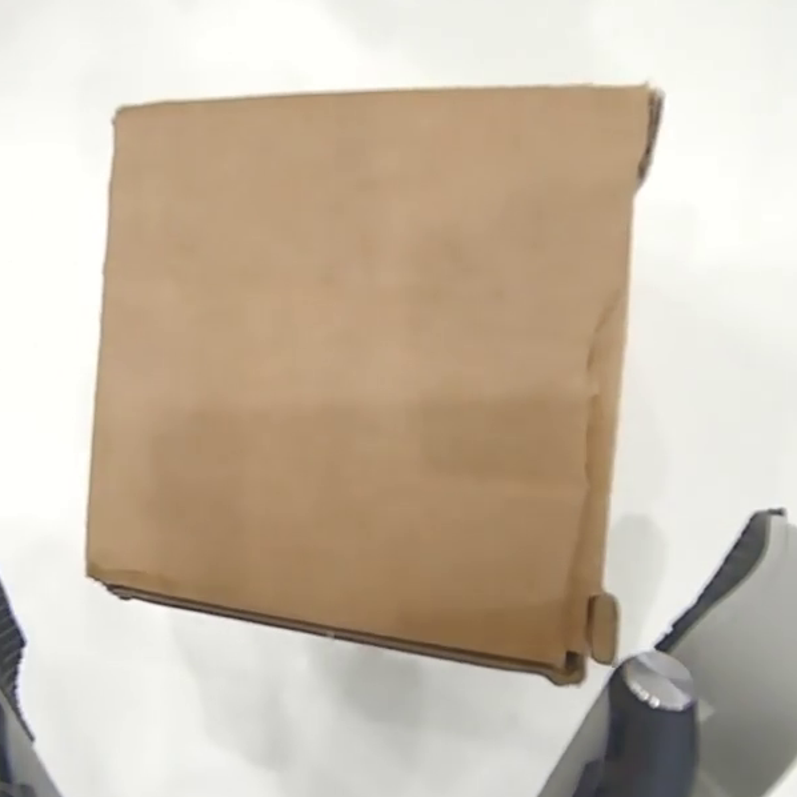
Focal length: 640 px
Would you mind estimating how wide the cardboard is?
about 8.1 centimeters

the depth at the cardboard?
about 9.1 centimeters

